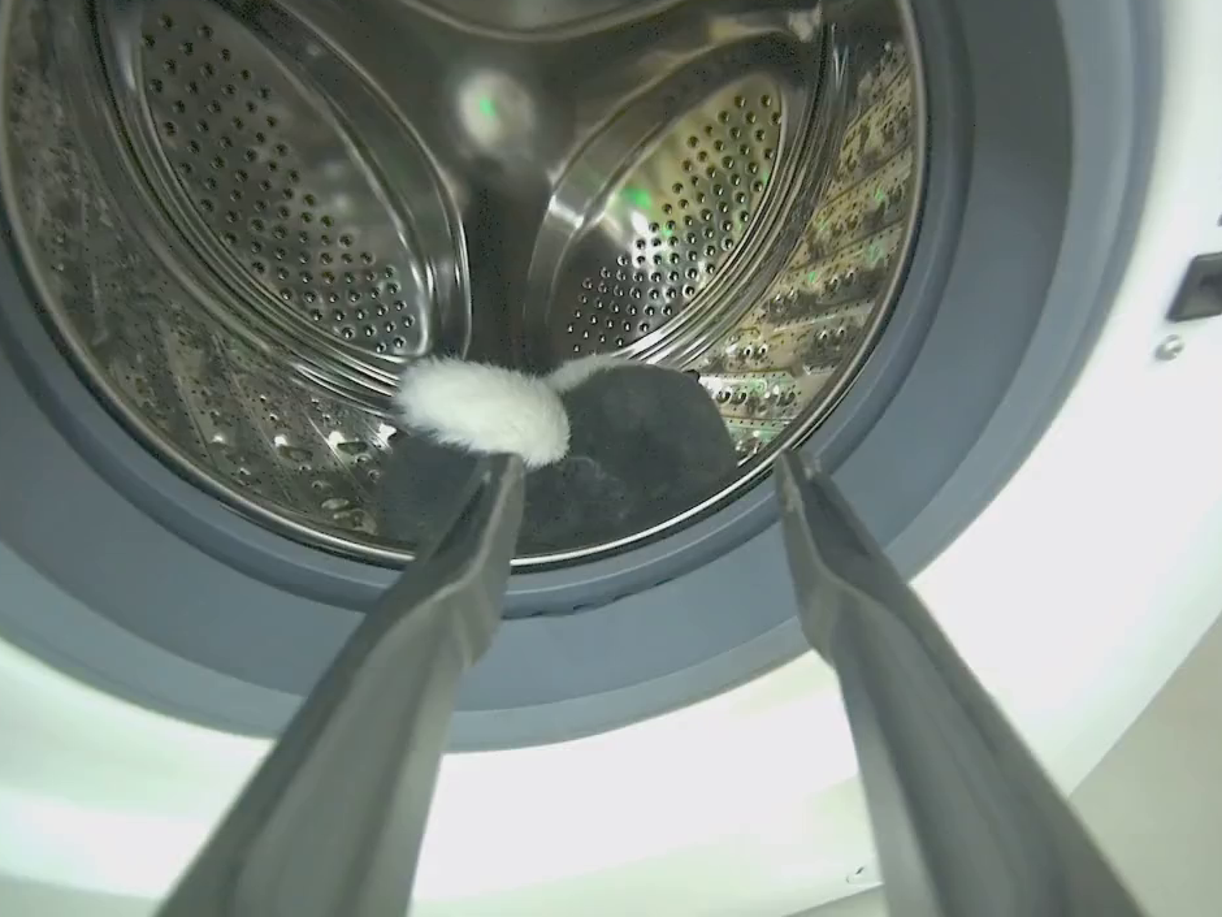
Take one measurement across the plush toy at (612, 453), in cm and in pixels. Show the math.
True size ≈ 18.3 cm
Opposite edges: (392, 457), (735, 451)
Size in the image = √((735 − 392)² + (457 − 451)²) = 343 px
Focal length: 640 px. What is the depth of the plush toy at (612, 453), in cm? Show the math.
Depth = focal length × true size / size in the image = 640 × 18.3 / 343 = 34.1 cm
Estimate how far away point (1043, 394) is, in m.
0.204
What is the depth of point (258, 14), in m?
0.402
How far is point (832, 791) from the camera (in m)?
0.306
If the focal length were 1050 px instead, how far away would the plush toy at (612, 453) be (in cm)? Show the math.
Depth = focal length × true size / size in the image = 1050 × 18.3 / 343 = 56.0 cm
